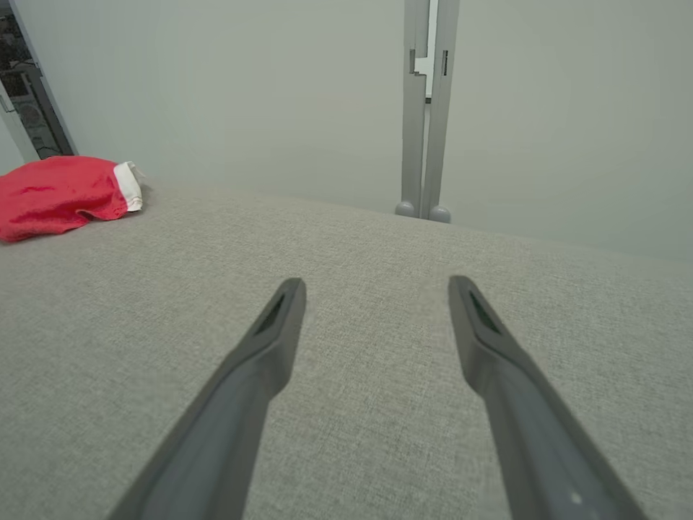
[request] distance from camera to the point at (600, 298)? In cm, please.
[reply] About 25.0 centimeters.
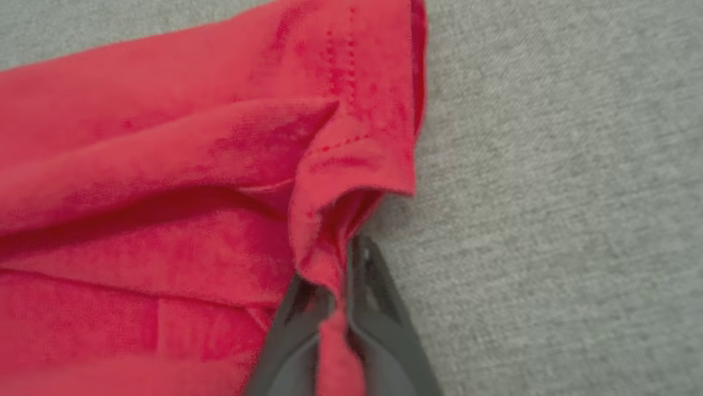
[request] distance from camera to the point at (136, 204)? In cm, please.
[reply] About 10.3 centimeters.
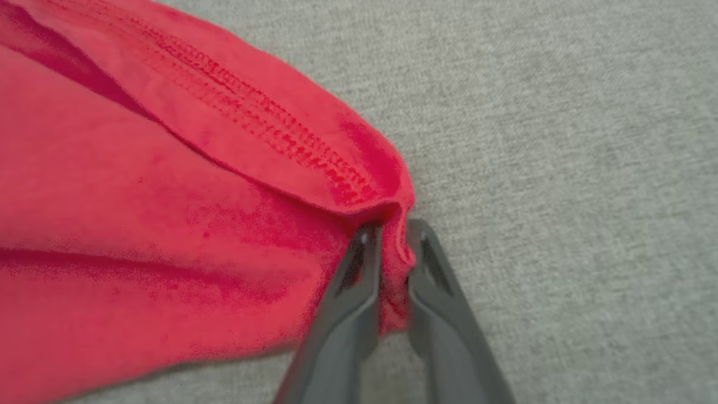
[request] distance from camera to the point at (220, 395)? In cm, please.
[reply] About 9.0 centimeters.
